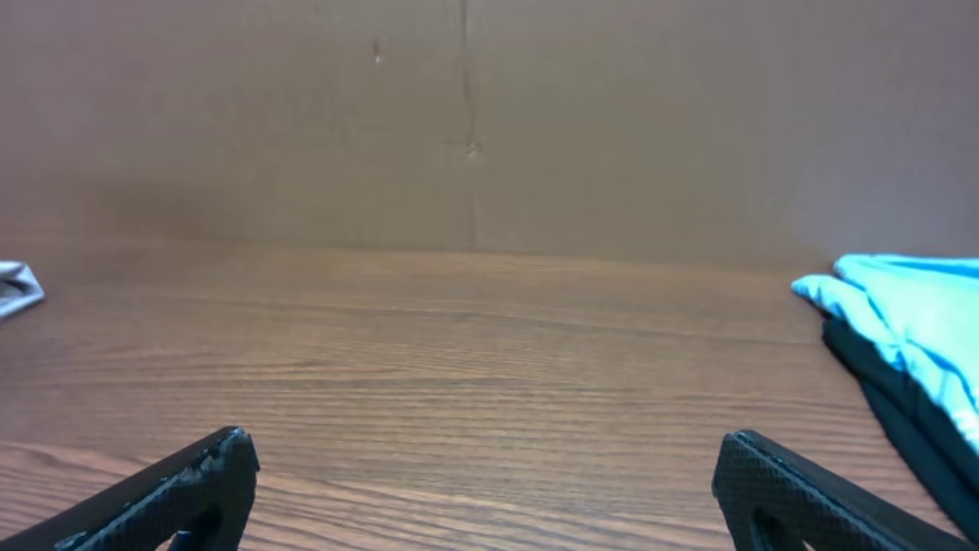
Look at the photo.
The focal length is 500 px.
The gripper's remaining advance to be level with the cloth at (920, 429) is 0.199 m.
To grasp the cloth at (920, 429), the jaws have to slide right.
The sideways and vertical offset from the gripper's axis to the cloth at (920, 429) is 0.304 m to the right and 0.171 m down.
